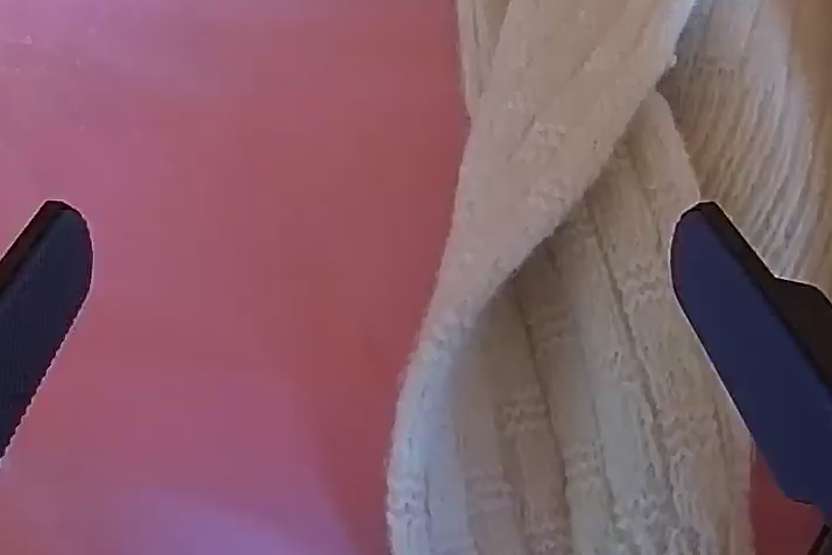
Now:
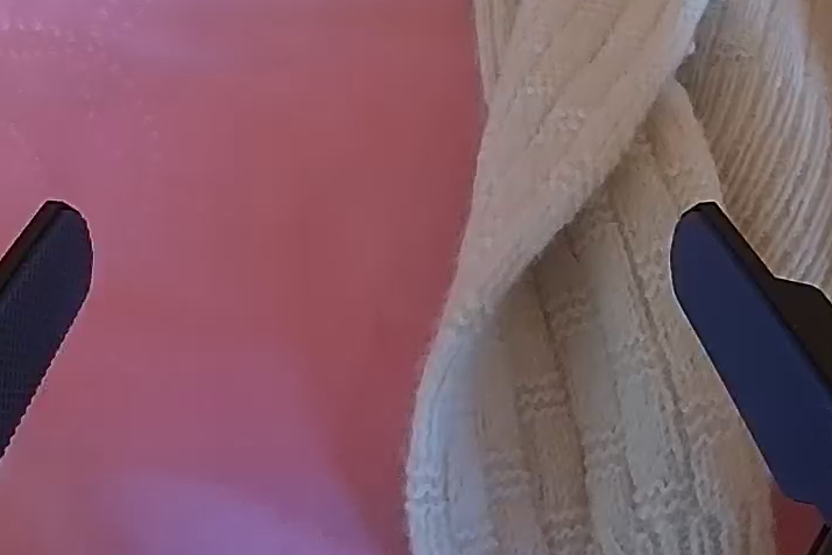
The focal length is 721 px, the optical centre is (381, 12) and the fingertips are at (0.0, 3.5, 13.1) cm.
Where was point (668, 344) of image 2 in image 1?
[647, 358]
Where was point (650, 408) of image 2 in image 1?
[629, 422]
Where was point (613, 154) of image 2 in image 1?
[593, 169]
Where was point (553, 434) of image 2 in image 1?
[535, 447]
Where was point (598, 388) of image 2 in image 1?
[578, 402]
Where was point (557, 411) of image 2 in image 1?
[538, 424]
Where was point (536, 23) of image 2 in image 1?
[519, 38]
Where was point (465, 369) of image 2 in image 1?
[446, 383]
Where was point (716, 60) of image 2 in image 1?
[698, 73]
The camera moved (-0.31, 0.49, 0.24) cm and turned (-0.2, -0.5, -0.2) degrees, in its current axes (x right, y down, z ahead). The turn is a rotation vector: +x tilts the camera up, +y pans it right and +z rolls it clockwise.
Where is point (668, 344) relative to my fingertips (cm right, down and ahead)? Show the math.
Same point in image 1: (647, 358)
Lens distortion: too large to triangulate
Estimated depth ~ 16.2 cm
Right of the camera ~ 7.4 cm
Down from the camera ~ 8.6 cm
From the fingertips = (right, down, depth) - fingertips = (7.4, 8.6, 16.2) - (0.0, 3.5, 13.1) = (7.4, 5.1, 3.1) cm
Between the fingers? no
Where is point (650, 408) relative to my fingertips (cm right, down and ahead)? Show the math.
Same point in image 1: (629, 422)
Lens distortion: too large to triangulate
Estimated depth ~ 15.5 cm
Right of the camera ~ 6.9 cm
Down from the camera ~ 10.1 cm
From the fingertips = (right, down, depth) - fingertips = (6.9, 10.1, 15.5) - (0.0, 3.5, 13.1) = (6.9, 6.6, 2.4) cm
Between the fingers? no
